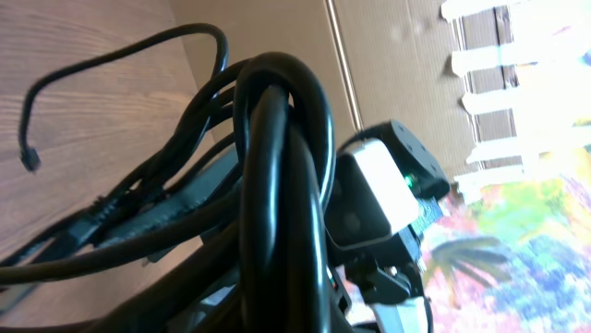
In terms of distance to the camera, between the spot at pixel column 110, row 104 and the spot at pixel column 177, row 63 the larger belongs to the spot at pixel column 177, row 63.
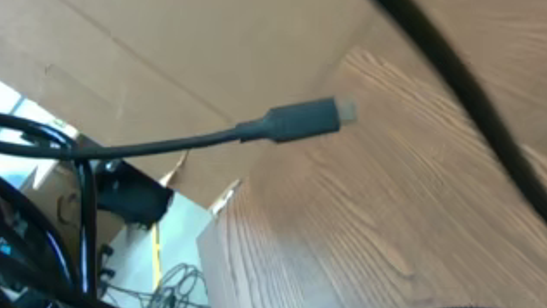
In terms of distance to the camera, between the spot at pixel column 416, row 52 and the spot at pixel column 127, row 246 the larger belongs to the spot at pixel column 127, row 246.
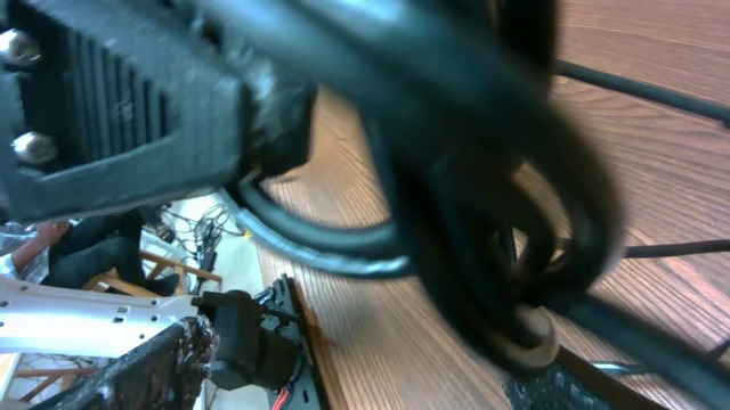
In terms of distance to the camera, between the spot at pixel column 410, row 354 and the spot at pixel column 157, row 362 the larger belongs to the spot at pixel column 410, row 354.
